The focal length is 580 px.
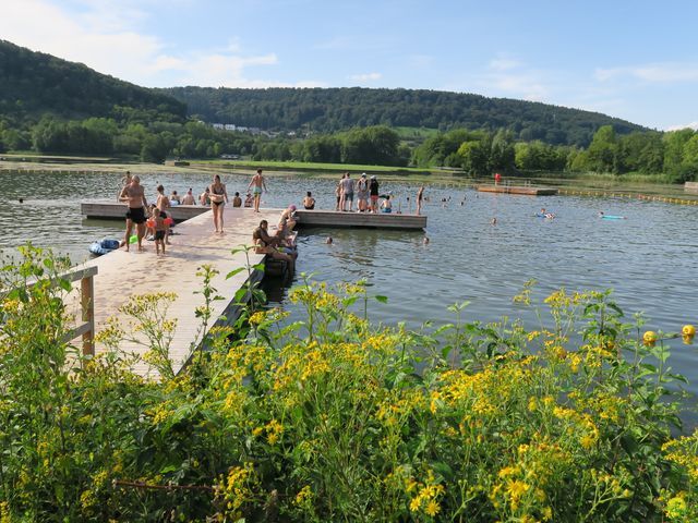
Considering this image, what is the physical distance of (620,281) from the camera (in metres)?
16.4

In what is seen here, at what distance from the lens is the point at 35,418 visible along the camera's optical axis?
8.84ft

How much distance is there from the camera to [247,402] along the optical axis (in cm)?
270

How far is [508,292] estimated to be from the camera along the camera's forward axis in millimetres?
14266

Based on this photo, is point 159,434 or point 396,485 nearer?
point 396,485

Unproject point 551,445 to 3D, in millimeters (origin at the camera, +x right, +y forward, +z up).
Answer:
(850, 2422, -773)

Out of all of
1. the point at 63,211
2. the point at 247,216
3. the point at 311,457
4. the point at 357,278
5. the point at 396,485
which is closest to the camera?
the point at 396,485

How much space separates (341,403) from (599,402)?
135 centimetres

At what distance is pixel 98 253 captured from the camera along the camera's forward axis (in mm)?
16359

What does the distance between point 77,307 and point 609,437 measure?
6594 mm

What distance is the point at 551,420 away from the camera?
2.70 meters

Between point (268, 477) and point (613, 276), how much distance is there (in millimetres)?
16489

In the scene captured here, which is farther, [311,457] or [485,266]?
[485,266]

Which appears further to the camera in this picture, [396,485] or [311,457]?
[311,457]

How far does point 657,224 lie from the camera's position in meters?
31.9

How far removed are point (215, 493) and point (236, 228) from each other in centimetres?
1660

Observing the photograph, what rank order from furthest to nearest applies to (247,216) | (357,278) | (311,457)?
(247,216) > (357,278) > (311,457)

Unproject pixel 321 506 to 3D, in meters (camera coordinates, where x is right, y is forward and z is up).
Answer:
(-0.13, 2.68, -1.14)

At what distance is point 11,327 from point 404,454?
1918 millimetres

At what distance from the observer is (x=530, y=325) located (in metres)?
11.6

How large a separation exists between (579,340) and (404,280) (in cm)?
556

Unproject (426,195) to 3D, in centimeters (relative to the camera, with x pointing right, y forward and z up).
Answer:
(627, 4634, 531)

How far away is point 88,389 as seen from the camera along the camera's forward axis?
296 cm
